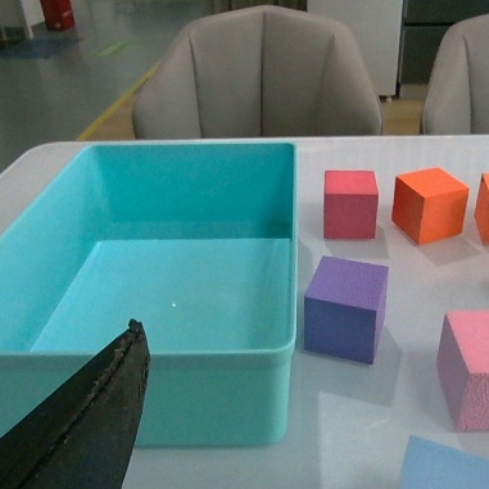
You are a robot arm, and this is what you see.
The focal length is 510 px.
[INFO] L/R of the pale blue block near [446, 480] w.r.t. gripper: right
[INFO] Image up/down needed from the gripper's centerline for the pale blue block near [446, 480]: down
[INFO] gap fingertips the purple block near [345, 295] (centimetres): 30.5
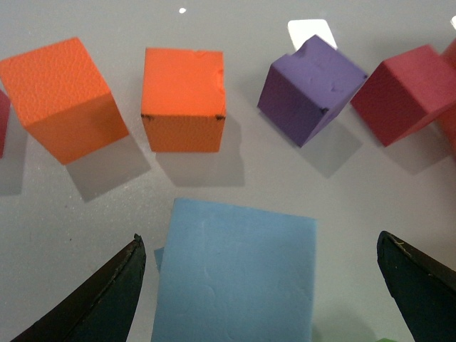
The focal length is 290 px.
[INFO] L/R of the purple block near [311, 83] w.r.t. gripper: right
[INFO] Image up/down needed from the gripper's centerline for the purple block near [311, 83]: up
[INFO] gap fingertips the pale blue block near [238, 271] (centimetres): 1.7
